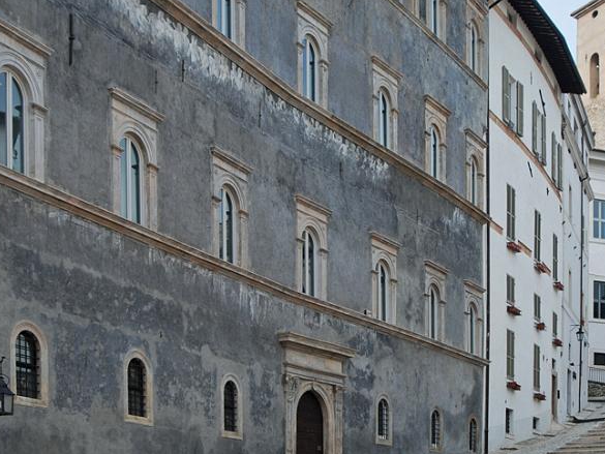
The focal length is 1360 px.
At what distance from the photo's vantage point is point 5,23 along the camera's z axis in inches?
711

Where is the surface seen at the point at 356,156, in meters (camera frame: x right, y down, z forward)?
(1.13, -1.47, 28.47)

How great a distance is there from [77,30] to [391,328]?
39.3ft

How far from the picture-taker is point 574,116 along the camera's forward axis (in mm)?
51251

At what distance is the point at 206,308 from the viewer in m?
22.3

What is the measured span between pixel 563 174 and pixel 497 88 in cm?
1080

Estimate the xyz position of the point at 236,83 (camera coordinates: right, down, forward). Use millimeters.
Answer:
(-1157, -2517, 23974)

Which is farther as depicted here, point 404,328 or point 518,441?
point 518,441

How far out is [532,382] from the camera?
39042 millimetres

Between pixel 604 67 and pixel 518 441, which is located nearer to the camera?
pixel 518 441

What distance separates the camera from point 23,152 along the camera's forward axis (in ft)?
60.3

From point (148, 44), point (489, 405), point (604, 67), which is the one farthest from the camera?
point (604, 67)

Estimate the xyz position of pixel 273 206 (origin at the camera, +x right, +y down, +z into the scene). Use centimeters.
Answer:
(-53, -38, 2504)

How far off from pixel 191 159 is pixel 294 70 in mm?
4493

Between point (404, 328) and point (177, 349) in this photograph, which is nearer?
point (177, 349)

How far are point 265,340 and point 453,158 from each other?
11.3 m

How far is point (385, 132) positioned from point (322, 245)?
447 cm

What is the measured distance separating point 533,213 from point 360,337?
1417 cm

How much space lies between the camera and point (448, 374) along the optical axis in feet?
107

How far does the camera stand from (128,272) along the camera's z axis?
20271 mm

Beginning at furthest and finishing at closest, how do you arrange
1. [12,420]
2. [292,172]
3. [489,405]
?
[489,405] → [292,172] → [12,420]

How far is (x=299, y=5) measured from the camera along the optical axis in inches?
1045

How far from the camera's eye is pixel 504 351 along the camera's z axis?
120ft
